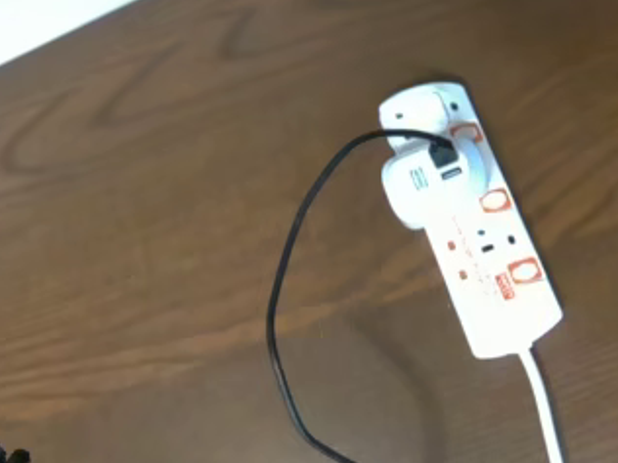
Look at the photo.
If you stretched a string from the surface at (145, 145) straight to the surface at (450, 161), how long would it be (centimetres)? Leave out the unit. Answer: 28.0
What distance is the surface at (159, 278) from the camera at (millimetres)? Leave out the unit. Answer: 535
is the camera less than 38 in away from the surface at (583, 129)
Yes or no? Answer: yes
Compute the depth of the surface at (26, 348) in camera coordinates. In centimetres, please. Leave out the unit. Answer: 55.3
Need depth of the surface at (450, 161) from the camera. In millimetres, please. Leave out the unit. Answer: 430
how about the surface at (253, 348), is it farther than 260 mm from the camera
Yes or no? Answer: yes
